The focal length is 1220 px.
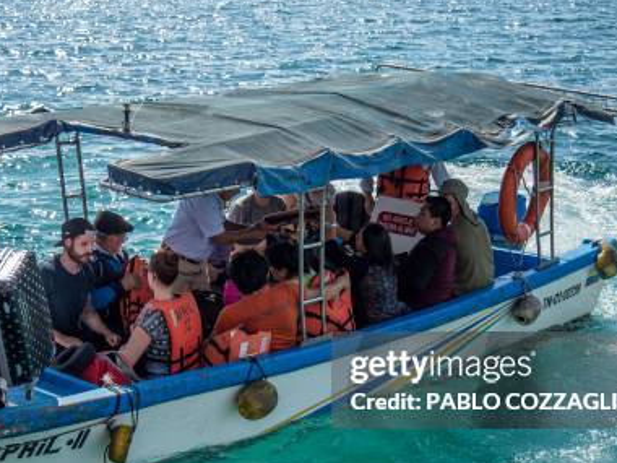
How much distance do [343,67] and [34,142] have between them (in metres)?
26.1

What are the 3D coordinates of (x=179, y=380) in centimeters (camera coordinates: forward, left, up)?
(837, 89, -103)

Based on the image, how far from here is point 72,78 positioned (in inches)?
1242

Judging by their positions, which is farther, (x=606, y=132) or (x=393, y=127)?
(x=606, y=132)

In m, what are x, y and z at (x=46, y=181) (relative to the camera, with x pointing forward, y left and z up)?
(19.12, 4.12, 0.79)

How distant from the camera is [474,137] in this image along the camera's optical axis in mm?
9959

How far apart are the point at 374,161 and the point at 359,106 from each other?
46.1 inches

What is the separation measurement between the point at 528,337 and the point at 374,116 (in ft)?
9.93

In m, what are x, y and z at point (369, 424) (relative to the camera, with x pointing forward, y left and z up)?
(9.98, -0.50, -1.57)

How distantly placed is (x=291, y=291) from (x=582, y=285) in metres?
4.03

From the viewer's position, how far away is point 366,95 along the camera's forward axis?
10.4m

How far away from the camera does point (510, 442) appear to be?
33.0ft

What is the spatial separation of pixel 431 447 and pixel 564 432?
3.96 ft

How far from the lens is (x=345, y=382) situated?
9.60 m

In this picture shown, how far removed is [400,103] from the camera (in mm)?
10329

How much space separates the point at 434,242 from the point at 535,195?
1.51 meters

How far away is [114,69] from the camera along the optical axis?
33.8 m

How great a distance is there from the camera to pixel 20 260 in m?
7.64

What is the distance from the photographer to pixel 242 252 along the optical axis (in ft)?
30.0

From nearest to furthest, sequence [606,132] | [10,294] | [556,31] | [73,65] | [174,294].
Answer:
1. [10,294]
2. [174,294]
3. [606,132]
4. [73,65]
5. [556,31]

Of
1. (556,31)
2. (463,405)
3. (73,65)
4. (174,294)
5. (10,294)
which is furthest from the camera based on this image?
(556,31)

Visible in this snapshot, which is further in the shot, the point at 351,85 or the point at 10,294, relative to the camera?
the point at 351,85
